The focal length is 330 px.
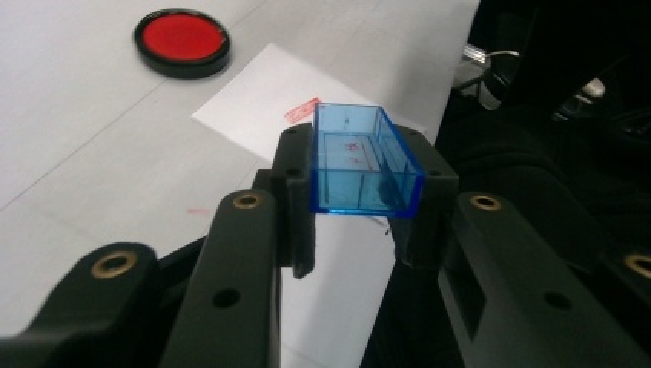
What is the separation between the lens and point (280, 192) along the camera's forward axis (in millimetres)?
88

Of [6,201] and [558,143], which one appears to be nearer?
[6,201]

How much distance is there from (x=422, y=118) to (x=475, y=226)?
23.1cm

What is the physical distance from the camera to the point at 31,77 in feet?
0.710

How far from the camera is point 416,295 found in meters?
0.221

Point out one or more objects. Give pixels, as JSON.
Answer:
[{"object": "clear blue cap", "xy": [361, 158]}]

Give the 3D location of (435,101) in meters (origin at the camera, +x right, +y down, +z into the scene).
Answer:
(0.100, -0.075, 0.303)

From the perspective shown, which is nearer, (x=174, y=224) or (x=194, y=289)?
(x=194, y=289)

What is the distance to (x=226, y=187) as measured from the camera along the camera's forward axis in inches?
8.17

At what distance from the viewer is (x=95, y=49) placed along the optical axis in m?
0.242

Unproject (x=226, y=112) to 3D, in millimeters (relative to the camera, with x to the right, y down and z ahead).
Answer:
(-71, -51, 239)

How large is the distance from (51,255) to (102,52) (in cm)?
15.5

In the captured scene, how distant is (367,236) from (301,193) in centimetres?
13.5

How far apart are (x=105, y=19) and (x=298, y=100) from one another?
16.5 cm

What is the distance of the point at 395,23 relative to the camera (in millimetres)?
358

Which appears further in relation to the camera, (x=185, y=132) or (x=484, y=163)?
(x=484, y=163)

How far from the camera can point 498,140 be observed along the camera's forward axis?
0.941 ft

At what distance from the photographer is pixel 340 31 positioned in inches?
12.84
